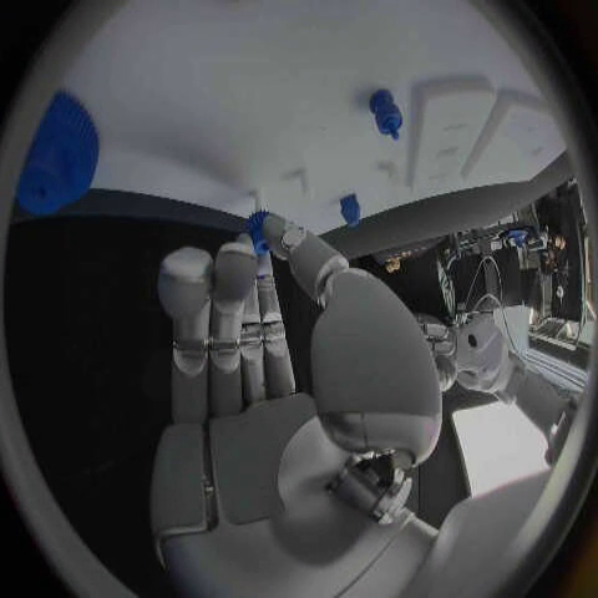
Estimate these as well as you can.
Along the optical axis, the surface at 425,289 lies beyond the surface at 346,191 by 185 centimetres.
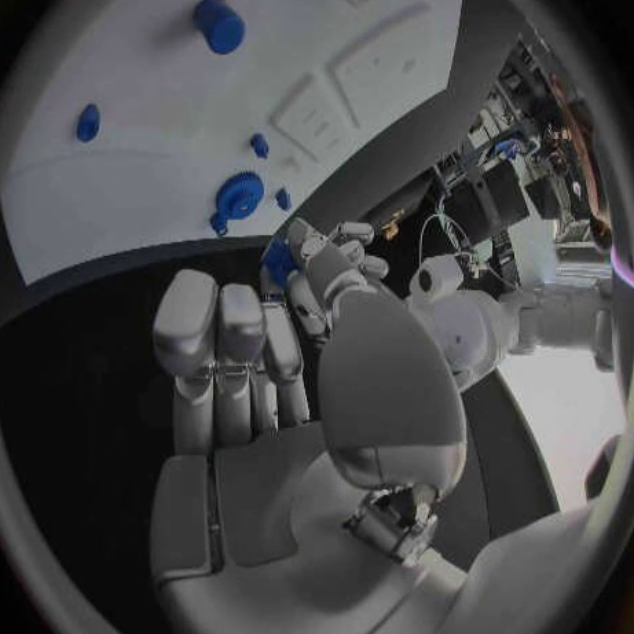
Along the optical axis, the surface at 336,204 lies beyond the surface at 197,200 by 26 centimetres.
